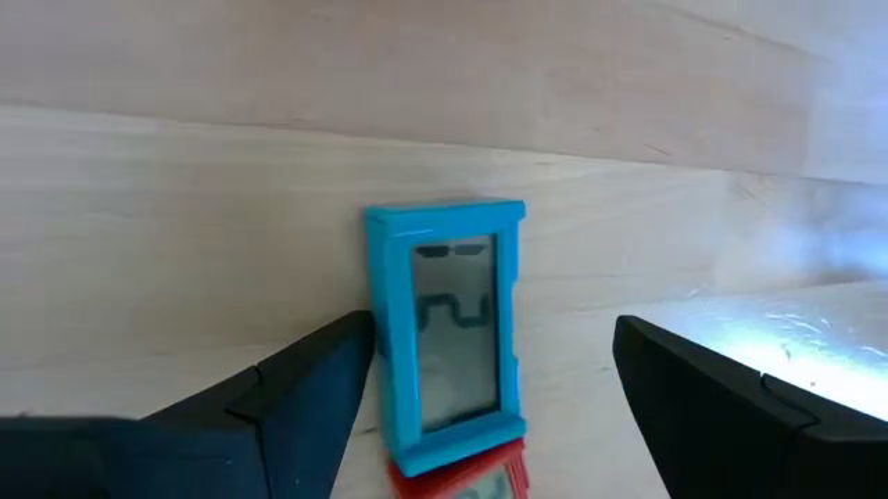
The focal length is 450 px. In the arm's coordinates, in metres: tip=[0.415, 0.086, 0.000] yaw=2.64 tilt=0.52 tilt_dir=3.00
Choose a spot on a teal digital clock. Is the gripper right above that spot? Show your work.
Teal digital clock: pixel (451, 326)
Going straight down, the gripper lands at: (489, 332)
Gap right in the picture ≈ -0.013 m
Gap up in the picture ≈ 0.004 m
Picture right, in the arm's axes = (cos(yaw), sin(yaw)) = (cos(2.64), sin(2.64)) = (-0.877, 0.481)
Picture up, in the arm's axes = (-sin(yaw), cos(yaw)) = (-0.481, -0.877)
Move = gap right * picture right + gap up * picture up = -0.013 * (-0.877, 0.481) + 0.004 * (-0.481, -0.877) = (0.009, -0.010) m
Goal = tip + move = (0.415, 0.086) + (0.009, -0.010) = (0.424, 0.076) m
Length of the move = sqrt(0.009^2 + (-0.010)^2) = 0.013 m
Lined up (within 0.02 m)? 0.013 < 0.02, so yes
